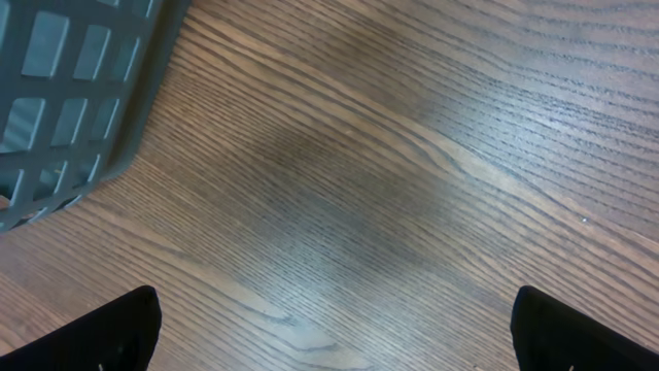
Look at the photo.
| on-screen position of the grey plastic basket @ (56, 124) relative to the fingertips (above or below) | Above. |
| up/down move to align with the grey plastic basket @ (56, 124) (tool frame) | 2.9 cm up. |
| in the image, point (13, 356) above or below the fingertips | Below. |
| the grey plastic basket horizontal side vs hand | Left. |
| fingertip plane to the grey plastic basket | 8.5 cm. |
